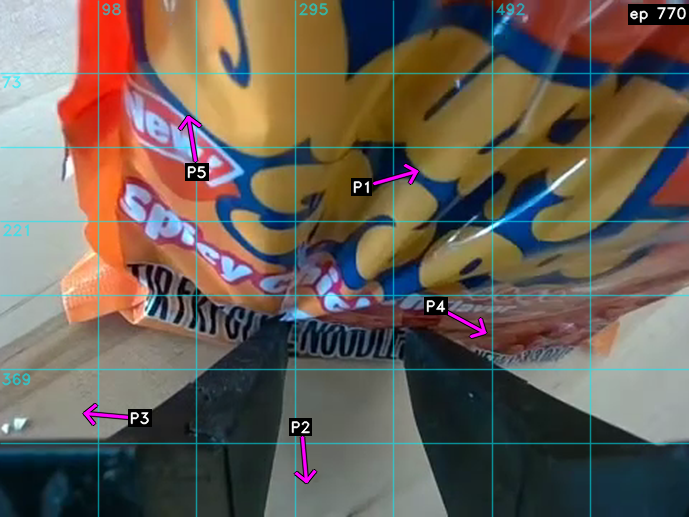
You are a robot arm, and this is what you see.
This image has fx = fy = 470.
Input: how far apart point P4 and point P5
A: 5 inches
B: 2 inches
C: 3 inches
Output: C
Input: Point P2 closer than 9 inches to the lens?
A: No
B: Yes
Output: B
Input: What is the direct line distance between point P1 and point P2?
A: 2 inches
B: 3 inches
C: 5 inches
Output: B
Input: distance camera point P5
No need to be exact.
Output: 2 inches.
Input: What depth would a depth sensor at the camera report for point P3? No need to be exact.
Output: 3 inches.
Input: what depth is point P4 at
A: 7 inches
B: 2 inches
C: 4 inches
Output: C
